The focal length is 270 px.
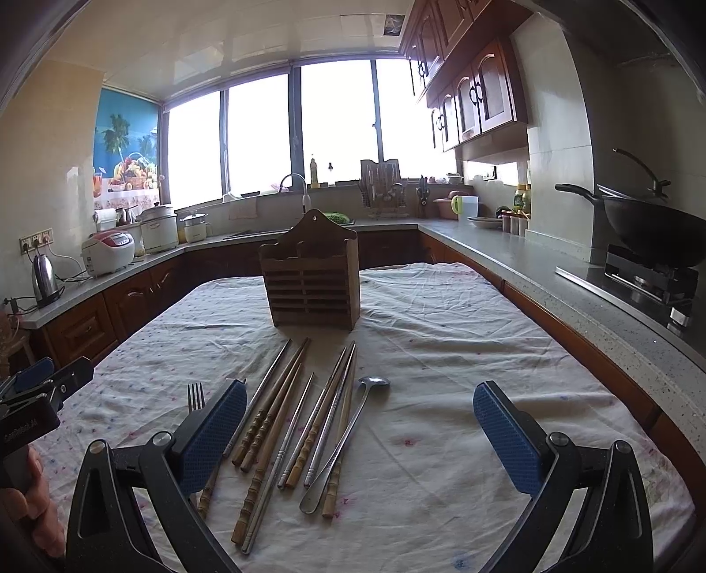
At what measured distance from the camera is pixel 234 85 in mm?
1507

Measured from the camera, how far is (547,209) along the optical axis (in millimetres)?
681

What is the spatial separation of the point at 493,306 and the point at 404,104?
198.7cm

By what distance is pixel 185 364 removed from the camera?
0.319 metres

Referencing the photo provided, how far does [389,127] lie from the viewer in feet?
5.764

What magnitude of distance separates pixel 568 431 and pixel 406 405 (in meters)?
0.162

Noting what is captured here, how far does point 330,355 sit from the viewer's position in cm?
33.8

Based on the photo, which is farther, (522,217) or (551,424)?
(522,217)

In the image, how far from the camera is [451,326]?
38.4cm

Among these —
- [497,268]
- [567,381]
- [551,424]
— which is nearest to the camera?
[551,424]

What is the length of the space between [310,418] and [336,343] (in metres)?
0.144

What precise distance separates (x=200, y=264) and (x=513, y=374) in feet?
5.285

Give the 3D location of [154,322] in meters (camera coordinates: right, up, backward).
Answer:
(-0.435, -0.045, -0.457)

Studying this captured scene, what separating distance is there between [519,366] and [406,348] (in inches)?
5.74

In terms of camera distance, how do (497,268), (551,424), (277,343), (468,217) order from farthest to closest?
(468,217) > (497,268) > (277,343) > (551,424)

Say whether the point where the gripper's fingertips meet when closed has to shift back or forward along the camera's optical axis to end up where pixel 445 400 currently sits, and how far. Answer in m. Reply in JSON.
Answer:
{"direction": "forward", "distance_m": 0.113}

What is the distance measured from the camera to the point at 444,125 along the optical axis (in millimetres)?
1357

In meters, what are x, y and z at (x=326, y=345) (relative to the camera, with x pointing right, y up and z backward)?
(-0.044, -0.059, -0.362)

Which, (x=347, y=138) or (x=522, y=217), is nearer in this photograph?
(x=522, y=217)

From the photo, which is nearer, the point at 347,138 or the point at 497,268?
the point at 497,268

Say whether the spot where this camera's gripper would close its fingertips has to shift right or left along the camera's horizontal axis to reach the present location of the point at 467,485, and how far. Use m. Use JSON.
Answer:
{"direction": "right", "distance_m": 0.077}

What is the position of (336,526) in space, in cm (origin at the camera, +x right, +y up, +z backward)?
(-1.5, -14.7, -13.2)

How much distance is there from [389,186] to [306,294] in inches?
56.23

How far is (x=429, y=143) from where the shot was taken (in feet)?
5.657

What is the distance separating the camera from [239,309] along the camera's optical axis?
497 millimetres

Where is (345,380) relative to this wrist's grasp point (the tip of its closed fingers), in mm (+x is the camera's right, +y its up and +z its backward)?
(-15, -49, -160)

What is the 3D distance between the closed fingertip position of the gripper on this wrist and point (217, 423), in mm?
71
